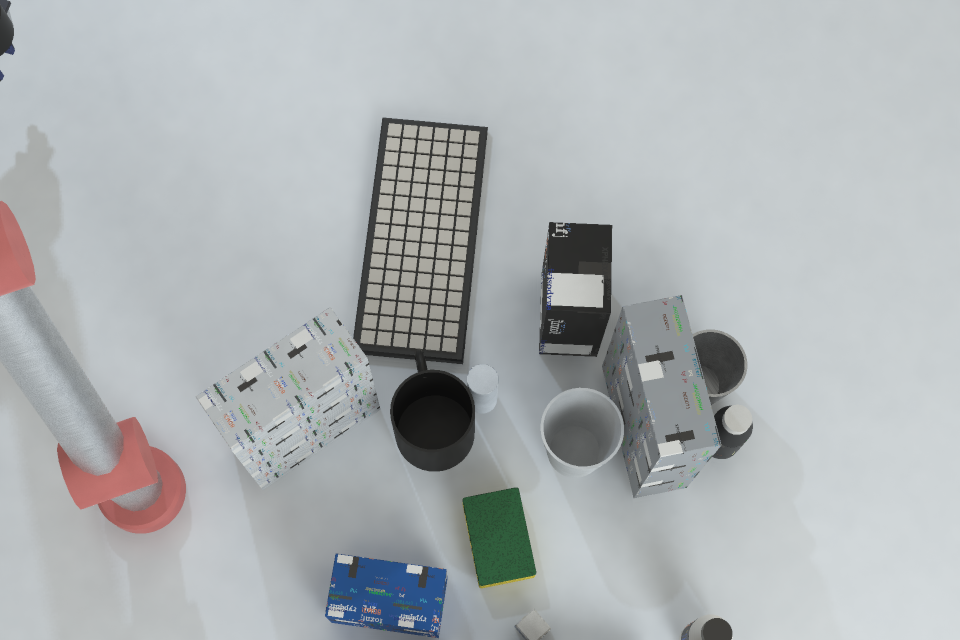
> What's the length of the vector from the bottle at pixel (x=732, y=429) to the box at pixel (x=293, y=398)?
~47 cm.
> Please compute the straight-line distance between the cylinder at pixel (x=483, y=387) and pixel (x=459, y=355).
~10 cm.
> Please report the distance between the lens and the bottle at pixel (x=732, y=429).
~143 cm.
